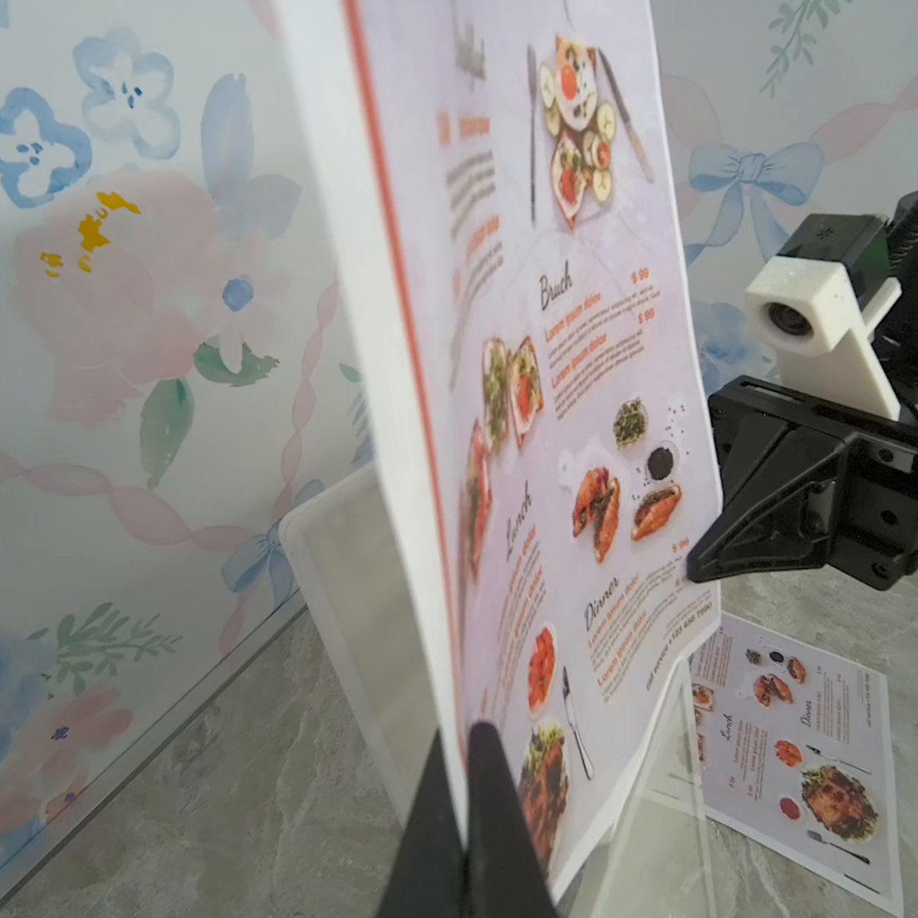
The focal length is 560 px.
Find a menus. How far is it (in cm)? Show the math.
Pixel: (792, 708)
Opposite edges: (702, 775), (891, 760)
Span in pixels = sqrt((891 - 702)^2 + (775 - 760)^2) = 190 px
Physical span: about 17.9 cm
Depth = focal length * physical span / span in pixels = 560 * 17.9 / 190 = 52.8 cm
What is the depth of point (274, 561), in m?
0.634
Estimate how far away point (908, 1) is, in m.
0.525
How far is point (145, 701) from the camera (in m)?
0.538
